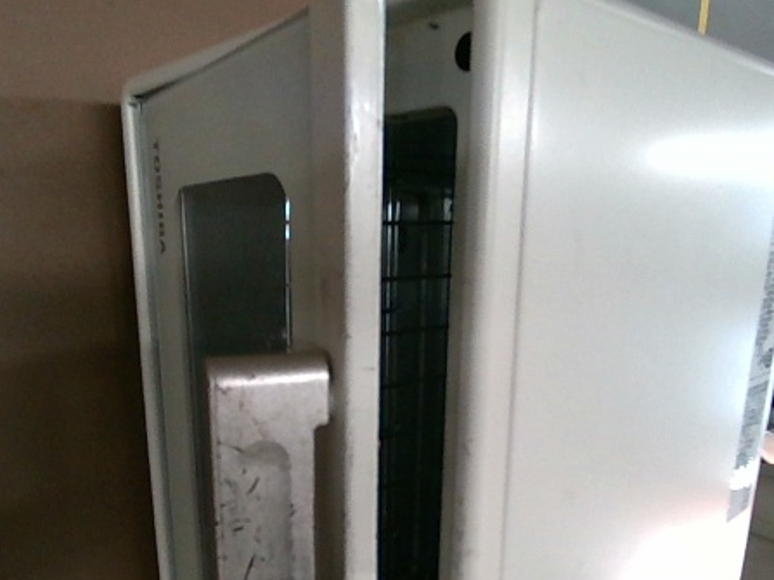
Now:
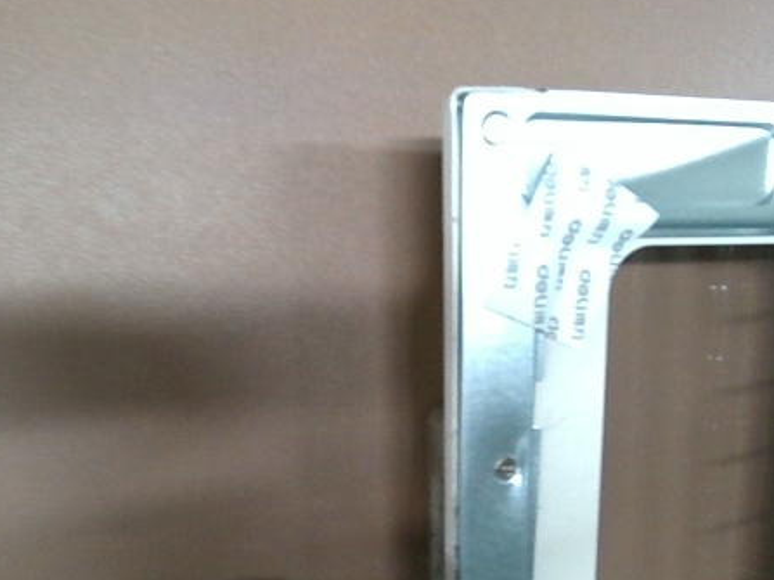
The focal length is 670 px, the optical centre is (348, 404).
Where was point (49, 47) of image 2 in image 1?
out of view
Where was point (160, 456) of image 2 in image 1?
out of view
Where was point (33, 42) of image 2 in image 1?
out of view
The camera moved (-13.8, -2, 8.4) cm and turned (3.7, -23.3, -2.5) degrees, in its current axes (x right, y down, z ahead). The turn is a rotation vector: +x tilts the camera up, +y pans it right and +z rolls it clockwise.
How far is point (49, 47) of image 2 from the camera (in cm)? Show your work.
In image 1: out of view, so can't triangulate
Depth ≈ 14.6 cm
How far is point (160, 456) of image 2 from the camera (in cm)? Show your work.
In image 1: out of view, so can't triangulate
Depth ≈ 16.8 cm
